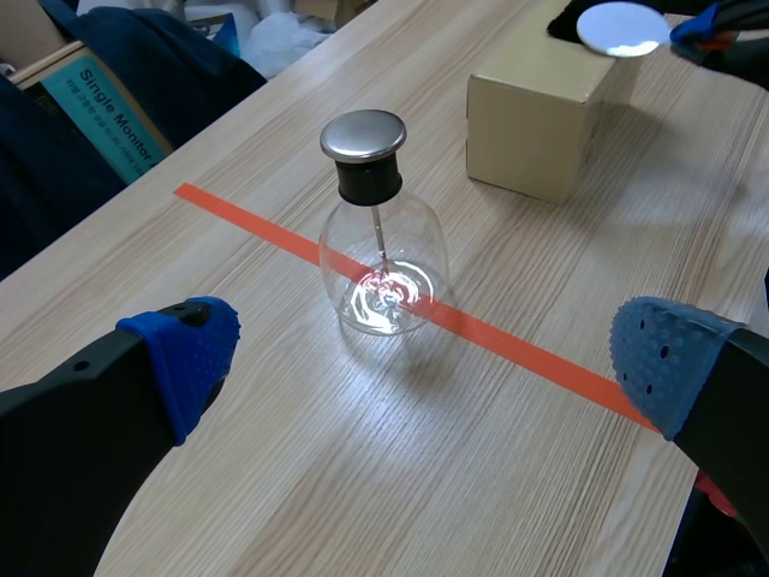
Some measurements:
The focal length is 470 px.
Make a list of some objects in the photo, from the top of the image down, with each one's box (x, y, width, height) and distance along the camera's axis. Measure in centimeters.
beige cardboard box: [466, 0, 174, 203]; 36.2 cm
dark blue cloth: [0, 0, 266, 279]; 51.1 cm
round white disc: [577, 1, 93, 57]; 37.5 cm
beige cardboard box: [10, 42, 162, 142]; 52.4 cm
clear glass bottle: [318, 111, 130, 224]; 31.3 cm
orange tape strip: [175, 184, 481, 246]; 32.3 cm

